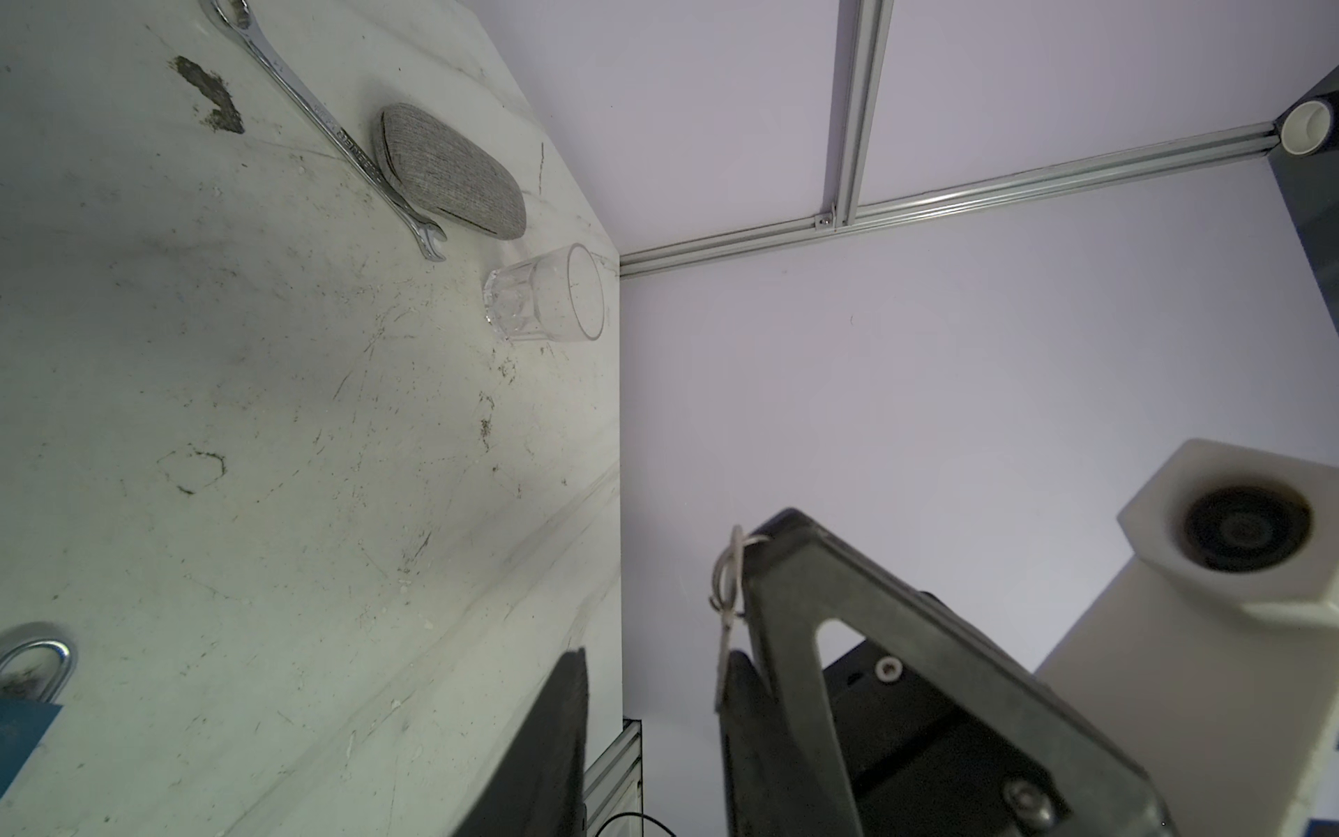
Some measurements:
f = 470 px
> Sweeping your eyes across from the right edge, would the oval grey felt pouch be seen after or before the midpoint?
After.
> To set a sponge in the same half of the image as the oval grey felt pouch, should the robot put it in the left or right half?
Left.
